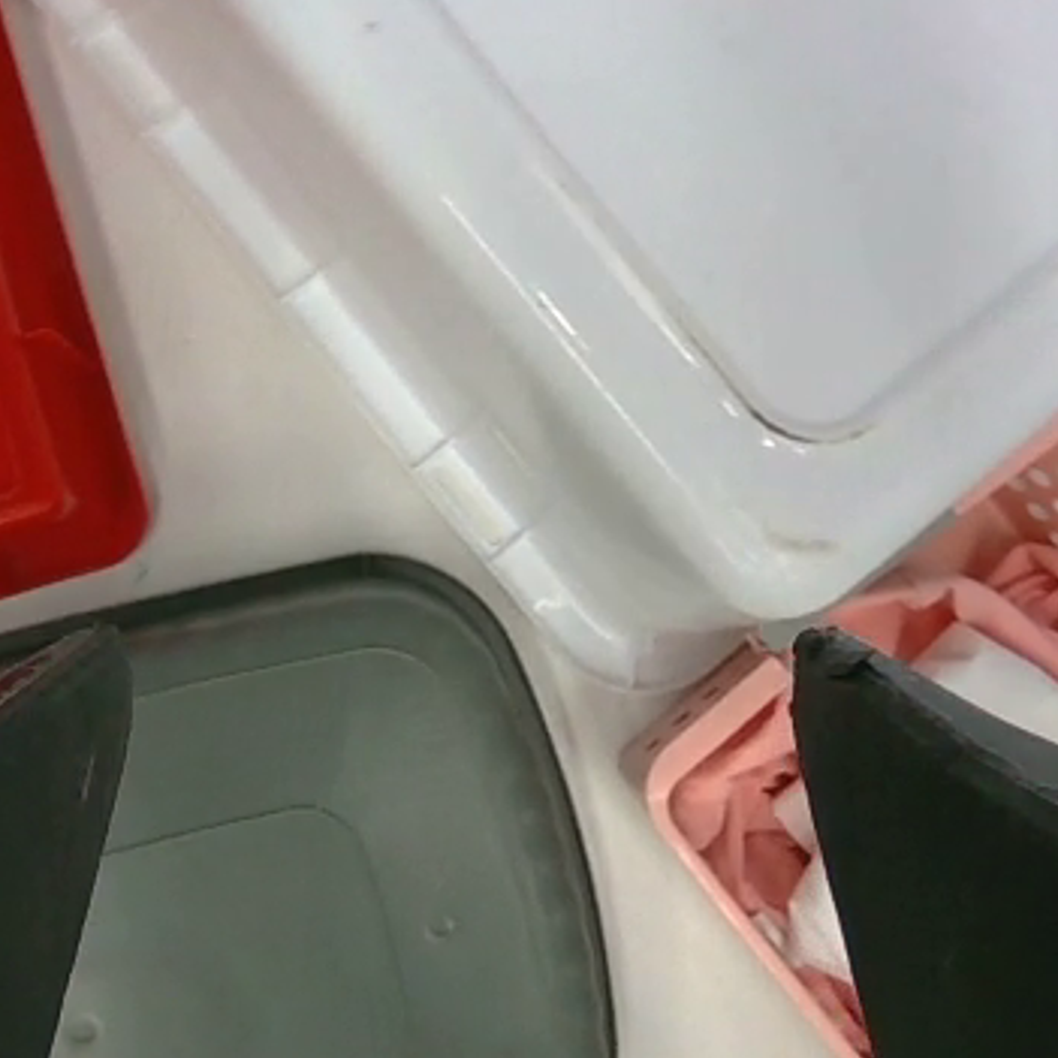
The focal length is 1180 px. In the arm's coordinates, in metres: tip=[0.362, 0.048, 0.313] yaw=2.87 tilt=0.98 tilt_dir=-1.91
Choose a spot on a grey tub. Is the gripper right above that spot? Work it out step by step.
Grey tub: pixel (263, 969)
Where the gripper would land: (387, 633)
Offset right in the picture ≈ -0.038 m
Offset up in the picture ≈ -0.108 m
Picture right, in the arm's axes = (cos(yaw), sin(yaw)) = (cos(2.87), sin(2.87)) = (-0.963, 0.268)
Picture up, in the arm's axes = (-sin(yaw), cos(yaw)) = (-0.268, -0.963)
Move = offset right * picture right + offset up * picture up = -0.038 * (-0.963, 0.268) + (-0.108) * (-0.268, -0.963) = (0.066, 0.094) m
Target = tip + move = (0.362, 0.048) + (0.066, 0.094) = (0.428, 0.142) m
Length of the move = sqrt(0.066^2 + 0.094^2) = 0.115 m
Lined up (within 0.02 m)? 0.115 >= 0.02, so no
